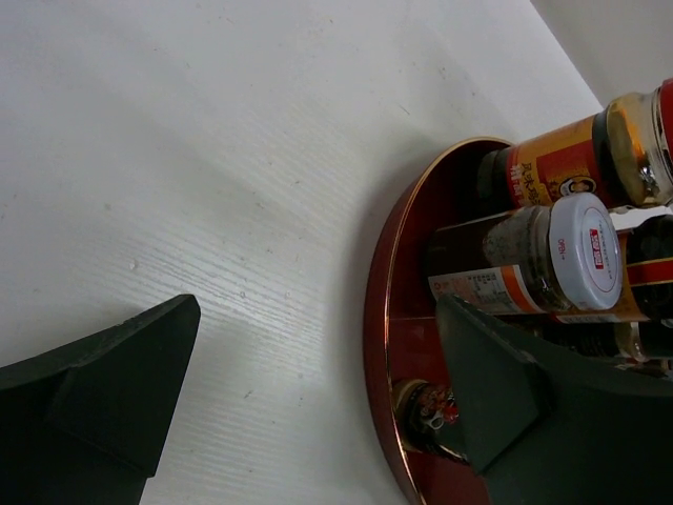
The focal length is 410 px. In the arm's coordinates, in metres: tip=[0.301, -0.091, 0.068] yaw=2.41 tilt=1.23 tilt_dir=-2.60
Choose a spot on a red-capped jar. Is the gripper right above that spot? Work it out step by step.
Red-capped jar: pixel (613, 155)
Spot straight below the gripper: (244, 316)
Offset right in the image ~ 0.156 m
Offset up in the image ~ 0.086 m
Image right, in the arm's axes = (cos(yaw), sin(yaw)) = (cos(2.41), sin(2.41)) = (-0.744, 0.668)
Image up, in the arm's axes = (-sin(yaw), cos(yaw)) = (-0.668, -0.744)
Move = offset right * image right + offset up * image up = 0.156 * (-0.744, 0.668) + 0.086 * (-0.668, -0.744) = (-0.174, 0.040) m
Goal = tip + move = (0.301, -0.091) + (-0.174, 0.040) = (0.127, -0.051) m
Distance to move = sqrt((-0.174)**2 + 0.040**2) = 0.179 m
Lined up (within 0.02 m)? 0.179 >= 0.02, so no
